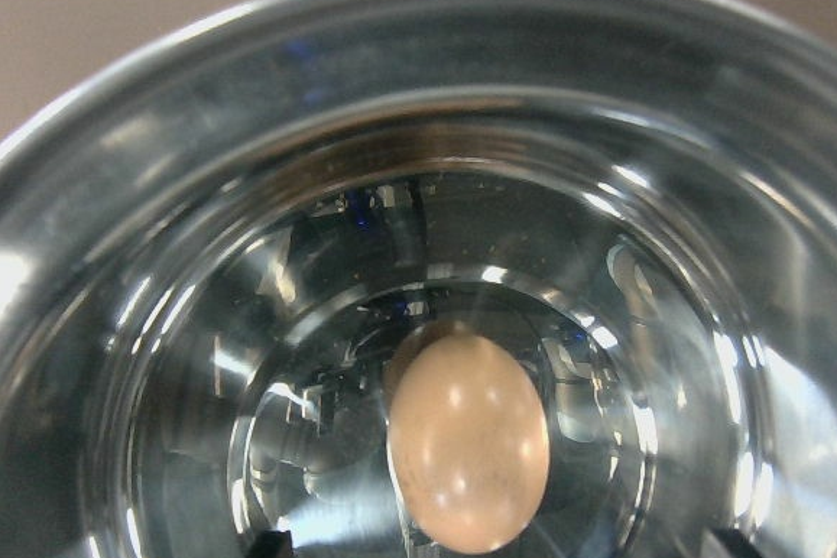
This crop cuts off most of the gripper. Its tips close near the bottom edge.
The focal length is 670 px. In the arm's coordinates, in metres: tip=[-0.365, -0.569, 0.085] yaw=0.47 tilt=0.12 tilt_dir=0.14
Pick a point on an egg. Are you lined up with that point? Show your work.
Egg: pixel (469, 445)
Going straight down, the gripper lands at: (489, 534)
Offset right in the picture ~ -0.005 m
Offset up in the picture ~ 0.023 m
Picture right, in the arm's axes = (cos(yaw), sin(yaw)) = (cos(0.47), sin(0.47)) = (0.892, 0.453)
Picture up, in the arm's axes = (-sin(yaw), cos(yaw)) = (-0.453, 0.892)
Move = offset right * picture right + offset up * picture up = -0.005 * (0.892, 0.453) + 0.023 * (-0.453, 0.892) = (-0.015, 0.018) m
Target = tip + move = (-0.365, -0.569) + (-0.015, 0.018) = (-0.380, -0.551) m
Distance to move = sqrt((-0.015)**2 + 0.018**2) = 0.023 m
Lined up (within 0.02 m)? 0.023 >= 0.02, so no
